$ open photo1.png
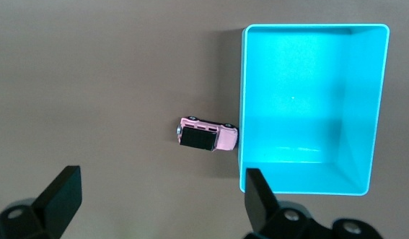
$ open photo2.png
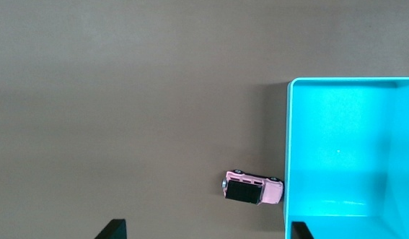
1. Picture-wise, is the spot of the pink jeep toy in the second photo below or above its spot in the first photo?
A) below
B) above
A
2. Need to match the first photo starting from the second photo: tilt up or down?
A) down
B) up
A
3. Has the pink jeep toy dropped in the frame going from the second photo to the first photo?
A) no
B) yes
A
